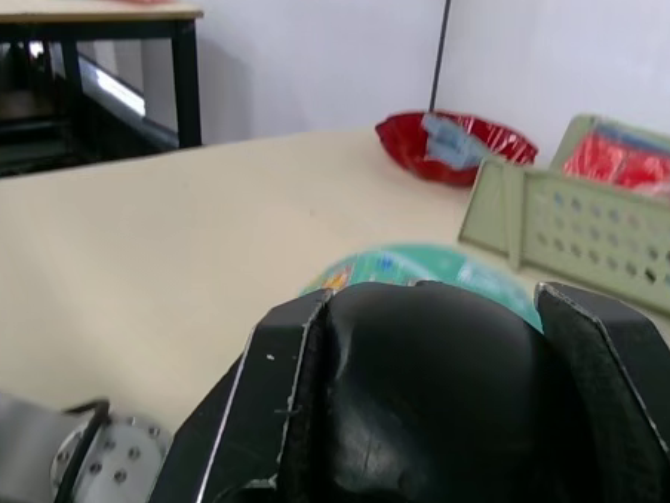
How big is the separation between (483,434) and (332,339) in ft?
0.078

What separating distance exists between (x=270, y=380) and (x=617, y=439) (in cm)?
4.1

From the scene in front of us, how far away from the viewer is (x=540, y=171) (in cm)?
55.4

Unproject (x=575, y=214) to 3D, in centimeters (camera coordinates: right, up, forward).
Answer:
(23.5, 3.7, 55.1)

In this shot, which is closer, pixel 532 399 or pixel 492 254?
pixel 532 399

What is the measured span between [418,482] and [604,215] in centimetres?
53.6

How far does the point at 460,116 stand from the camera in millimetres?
907

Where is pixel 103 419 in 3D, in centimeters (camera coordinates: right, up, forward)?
(-11.4, -8.2, 29.2)

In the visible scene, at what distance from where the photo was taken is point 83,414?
0.301m

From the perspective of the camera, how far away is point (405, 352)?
73mm

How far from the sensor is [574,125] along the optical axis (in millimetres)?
745

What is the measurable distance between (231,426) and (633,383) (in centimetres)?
4.4

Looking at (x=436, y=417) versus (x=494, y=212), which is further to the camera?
(x=494, y=212)

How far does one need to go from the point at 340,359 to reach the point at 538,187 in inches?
21.10

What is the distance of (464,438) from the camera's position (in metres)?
0.065

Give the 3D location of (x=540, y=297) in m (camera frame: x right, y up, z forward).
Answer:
(0.033, -0.007, 0.090)

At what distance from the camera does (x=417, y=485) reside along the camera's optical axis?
0.063 m

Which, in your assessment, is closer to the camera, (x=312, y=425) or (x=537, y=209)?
(x=312, y=425)

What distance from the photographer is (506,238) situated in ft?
1.986

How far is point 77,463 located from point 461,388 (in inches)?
10.09

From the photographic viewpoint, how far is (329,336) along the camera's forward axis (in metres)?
0.080
